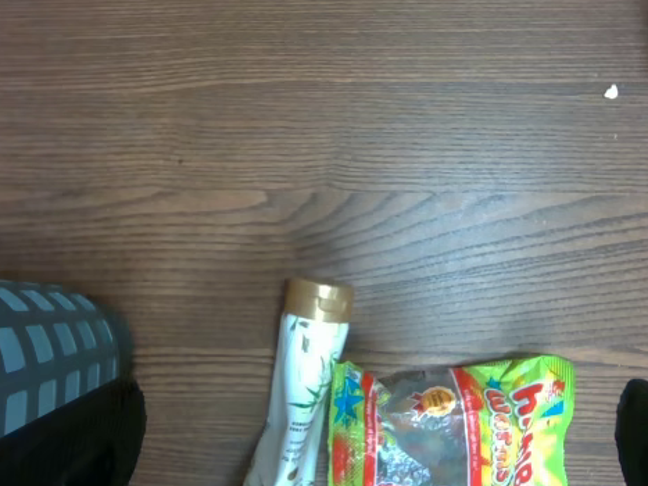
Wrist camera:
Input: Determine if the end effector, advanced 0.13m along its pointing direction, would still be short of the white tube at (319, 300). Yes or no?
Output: Yes.
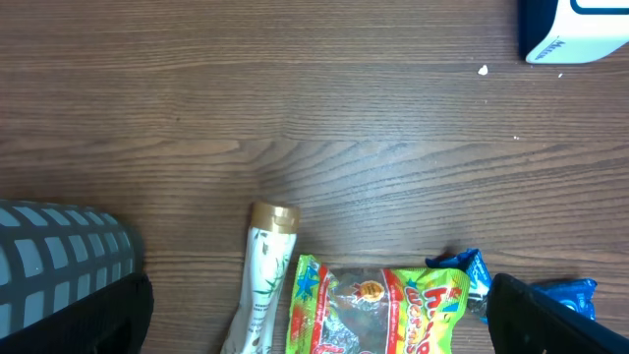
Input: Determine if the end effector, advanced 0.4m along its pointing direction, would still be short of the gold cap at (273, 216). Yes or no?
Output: No.
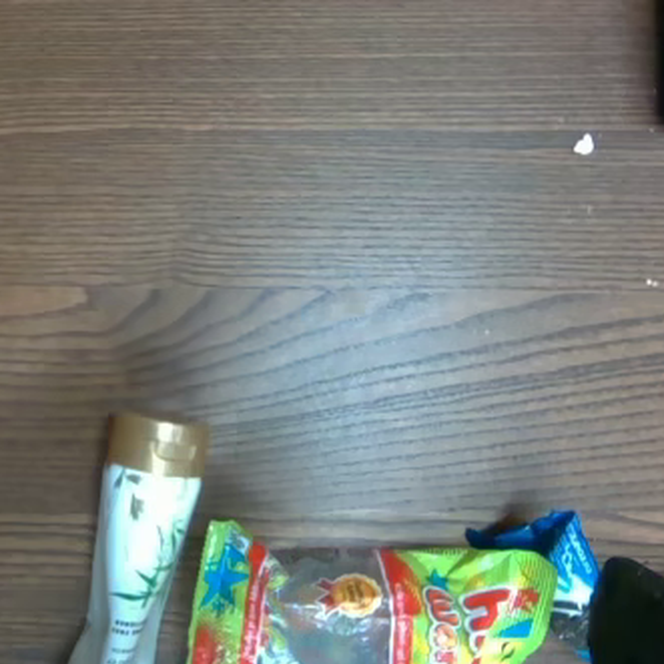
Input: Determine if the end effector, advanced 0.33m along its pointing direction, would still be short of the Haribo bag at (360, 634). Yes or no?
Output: No.
